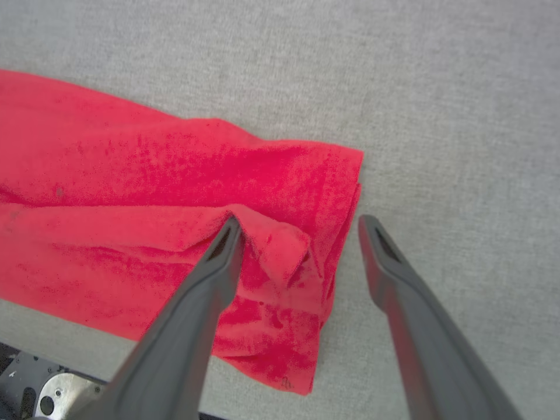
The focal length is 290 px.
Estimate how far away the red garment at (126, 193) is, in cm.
17.2
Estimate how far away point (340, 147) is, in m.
0.151
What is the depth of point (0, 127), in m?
0.171
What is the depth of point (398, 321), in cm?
7.4
